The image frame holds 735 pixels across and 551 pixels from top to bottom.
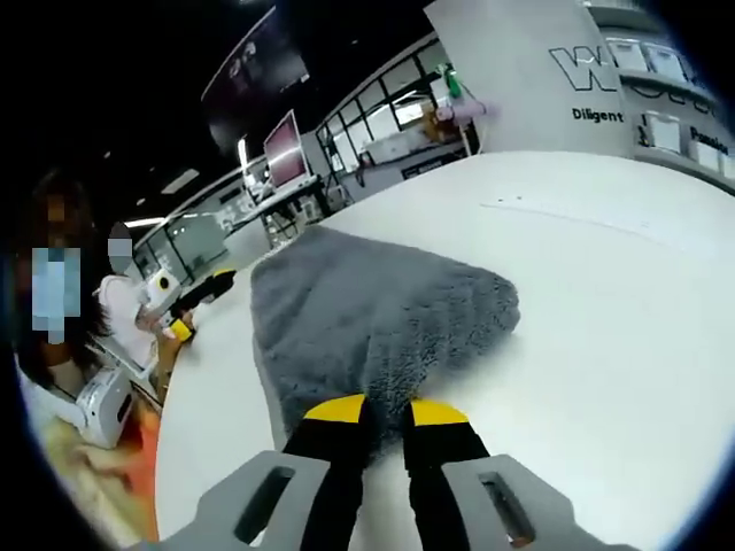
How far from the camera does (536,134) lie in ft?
5.564

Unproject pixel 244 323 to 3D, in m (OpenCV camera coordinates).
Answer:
(-0.220, 0.058, 0.345)

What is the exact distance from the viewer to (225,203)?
192.49 inches

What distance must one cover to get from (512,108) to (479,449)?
277.4 centimetres

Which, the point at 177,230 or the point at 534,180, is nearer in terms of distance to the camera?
the point at 534,180

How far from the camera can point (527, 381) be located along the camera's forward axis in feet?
0.406

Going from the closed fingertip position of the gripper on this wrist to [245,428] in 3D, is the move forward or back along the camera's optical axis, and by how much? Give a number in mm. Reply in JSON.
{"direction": "forward", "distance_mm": 38}

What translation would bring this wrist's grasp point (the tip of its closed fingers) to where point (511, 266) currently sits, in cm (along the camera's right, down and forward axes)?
(12.1, -7.6, 9.4)

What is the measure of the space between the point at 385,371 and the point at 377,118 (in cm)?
526.2

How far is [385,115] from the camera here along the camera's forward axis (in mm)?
3878

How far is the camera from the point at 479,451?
2.48 inches

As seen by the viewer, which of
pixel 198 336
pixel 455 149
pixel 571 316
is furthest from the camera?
pixel 455 149

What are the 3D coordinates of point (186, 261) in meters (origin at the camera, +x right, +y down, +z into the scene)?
(-4.949, -0.665, 4.713)

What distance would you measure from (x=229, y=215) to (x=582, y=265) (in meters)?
6.487

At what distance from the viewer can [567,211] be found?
26.7 centimetres

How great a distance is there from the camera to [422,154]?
2020 mm

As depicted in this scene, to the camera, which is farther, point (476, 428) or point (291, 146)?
point (291, 146)

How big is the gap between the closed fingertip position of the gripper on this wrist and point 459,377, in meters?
0.047

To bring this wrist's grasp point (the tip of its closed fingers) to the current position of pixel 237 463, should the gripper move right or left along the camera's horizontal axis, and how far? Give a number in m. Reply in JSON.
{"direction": "left", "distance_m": 0.130}

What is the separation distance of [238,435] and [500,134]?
9.415 ft

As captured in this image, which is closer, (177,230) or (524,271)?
(524,271)

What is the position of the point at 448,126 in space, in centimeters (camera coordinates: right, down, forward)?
(73.9, -176.3, 217.9)

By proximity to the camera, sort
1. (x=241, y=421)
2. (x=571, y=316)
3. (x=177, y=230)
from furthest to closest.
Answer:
(x=177, y=230) → (x=241, y=421) → (x=571, y=316)

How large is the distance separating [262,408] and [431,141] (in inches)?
110.94

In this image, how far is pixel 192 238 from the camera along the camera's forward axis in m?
4.658

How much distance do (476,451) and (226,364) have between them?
0.311m

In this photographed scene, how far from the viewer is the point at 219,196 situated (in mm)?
4760
